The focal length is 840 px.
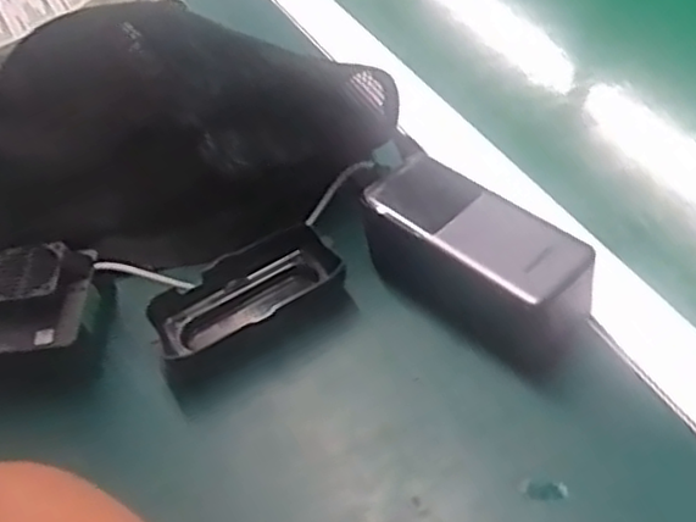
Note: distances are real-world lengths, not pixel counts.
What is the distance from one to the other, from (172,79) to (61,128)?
0.09 m

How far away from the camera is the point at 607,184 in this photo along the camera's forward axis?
3.957 feet

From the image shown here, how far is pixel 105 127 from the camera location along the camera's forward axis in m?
0.55

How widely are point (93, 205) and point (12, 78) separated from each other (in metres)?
0.10

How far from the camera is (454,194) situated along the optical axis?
46.0cm

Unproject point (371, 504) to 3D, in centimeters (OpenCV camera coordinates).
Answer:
(1.1, 11.6, 40.0)

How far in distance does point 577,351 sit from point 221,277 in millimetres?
204

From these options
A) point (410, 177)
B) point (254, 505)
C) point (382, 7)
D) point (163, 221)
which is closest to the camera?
point (254, 505)

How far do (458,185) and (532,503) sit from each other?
17.3cm

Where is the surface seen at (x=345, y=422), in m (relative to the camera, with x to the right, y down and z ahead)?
(-0.001, 0.083, 0.434)

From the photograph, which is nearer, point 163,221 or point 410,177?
point 410,177

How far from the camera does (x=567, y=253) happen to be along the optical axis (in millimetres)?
419

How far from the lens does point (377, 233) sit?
495mm

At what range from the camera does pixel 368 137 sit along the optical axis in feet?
1.67

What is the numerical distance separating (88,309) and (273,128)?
0.15 m

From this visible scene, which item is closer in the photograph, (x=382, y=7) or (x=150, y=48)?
(x=150, y=48)

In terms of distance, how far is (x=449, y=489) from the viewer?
396mm

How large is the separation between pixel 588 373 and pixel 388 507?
0.12 m

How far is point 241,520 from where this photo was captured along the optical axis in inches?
16.63

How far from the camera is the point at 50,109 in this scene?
0.56m

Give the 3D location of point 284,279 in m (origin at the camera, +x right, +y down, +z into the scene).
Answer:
(-0.037, 0.011, 0.496)

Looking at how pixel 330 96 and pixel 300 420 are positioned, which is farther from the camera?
pixel 330 96

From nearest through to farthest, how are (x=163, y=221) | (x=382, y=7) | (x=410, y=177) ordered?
(x=410, y=177) → (x=163, y=221) → (x=382, y=7)
